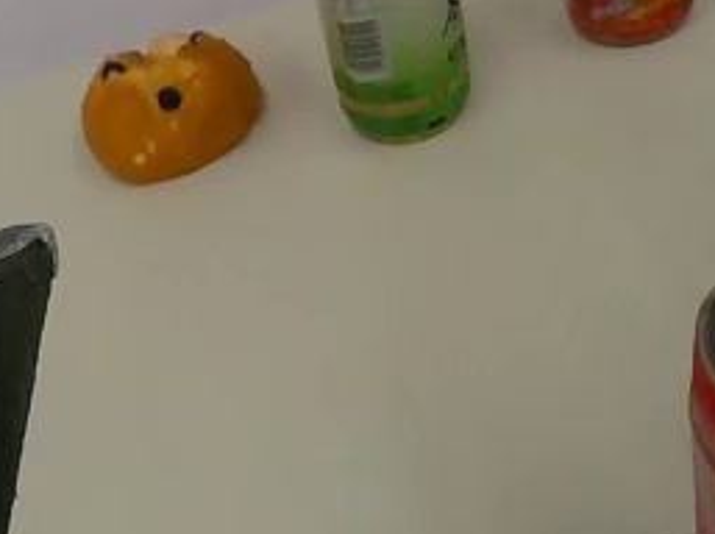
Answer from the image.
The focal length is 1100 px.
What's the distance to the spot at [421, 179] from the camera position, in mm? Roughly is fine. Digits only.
488
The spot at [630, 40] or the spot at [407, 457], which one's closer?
spot at [407, 457]
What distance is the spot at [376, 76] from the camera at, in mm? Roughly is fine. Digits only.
483
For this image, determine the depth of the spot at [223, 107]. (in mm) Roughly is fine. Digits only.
521
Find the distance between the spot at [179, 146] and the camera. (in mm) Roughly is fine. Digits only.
512
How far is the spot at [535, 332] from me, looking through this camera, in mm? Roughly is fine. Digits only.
408
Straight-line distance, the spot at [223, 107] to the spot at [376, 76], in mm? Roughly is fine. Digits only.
82
